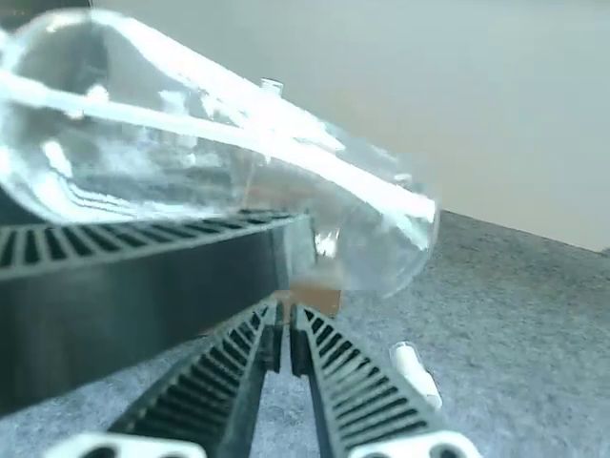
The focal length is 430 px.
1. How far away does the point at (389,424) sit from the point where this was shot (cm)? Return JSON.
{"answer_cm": 8}
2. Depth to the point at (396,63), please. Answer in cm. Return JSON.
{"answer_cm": 44}
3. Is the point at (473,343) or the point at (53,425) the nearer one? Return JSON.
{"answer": "point at (53,425)"}
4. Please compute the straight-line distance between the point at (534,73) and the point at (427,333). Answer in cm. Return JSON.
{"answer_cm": 25}
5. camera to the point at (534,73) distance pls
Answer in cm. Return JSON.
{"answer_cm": 38}
